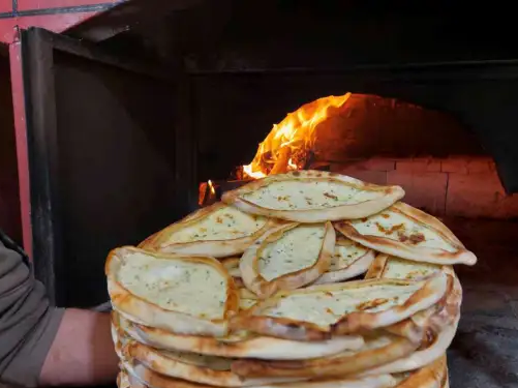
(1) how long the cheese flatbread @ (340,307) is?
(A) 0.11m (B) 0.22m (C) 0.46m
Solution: B
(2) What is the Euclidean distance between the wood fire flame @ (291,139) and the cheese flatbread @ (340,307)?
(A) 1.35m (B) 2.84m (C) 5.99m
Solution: A
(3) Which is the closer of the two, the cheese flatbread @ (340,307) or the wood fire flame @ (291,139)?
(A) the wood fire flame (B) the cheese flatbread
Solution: B
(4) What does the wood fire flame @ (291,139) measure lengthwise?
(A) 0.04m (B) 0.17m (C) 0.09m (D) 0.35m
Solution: D
